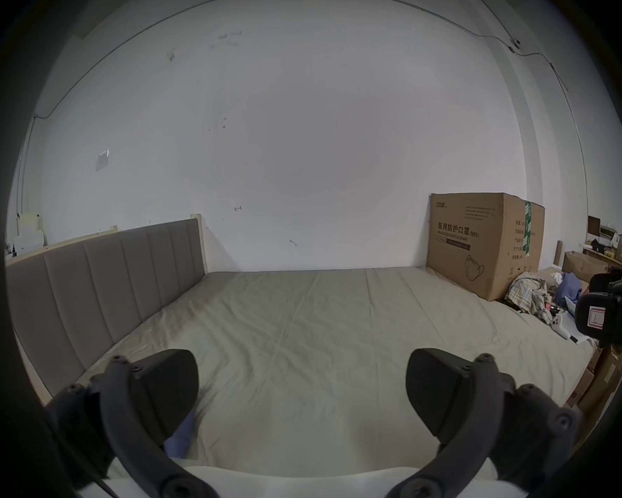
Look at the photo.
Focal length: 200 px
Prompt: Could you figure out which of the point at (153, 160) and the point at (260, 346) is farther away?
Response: the point at (153, 160)

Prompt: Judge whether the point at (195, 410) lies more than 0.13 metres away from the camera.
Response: yep

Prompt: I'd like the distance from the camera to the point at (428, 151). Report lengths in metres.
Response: 1.093 metres

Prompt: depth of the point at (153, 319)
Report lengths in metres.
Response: 0.576 metres

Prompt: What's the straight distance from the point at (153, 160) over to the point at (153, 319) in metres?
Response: 1.154 metres

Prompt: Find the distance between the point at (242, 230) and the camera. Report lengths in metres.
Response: 1.180 metres

